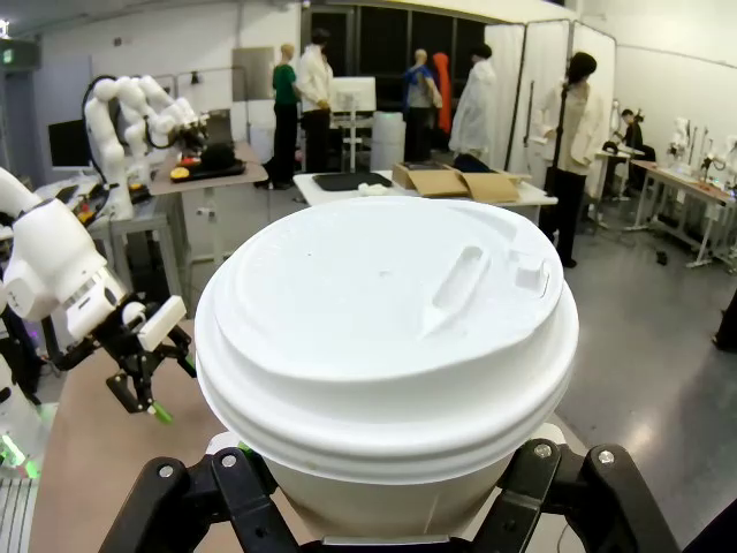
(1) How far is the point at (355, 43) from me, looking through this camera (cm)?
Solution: Approx. 541.5 cm.
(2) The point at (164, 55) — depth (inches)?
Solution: Approx. 183.6 in.
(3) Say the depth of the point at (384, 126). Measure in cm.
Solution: Approx. 464.2 cm.
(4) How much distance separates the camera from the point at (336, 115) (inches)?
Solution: Approx. 194.4 in.
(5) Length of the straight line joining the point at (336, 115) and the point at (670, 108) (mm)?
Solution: Approx. 4292 mm.
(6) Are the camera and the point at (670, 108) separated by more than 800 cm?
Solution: Nope.
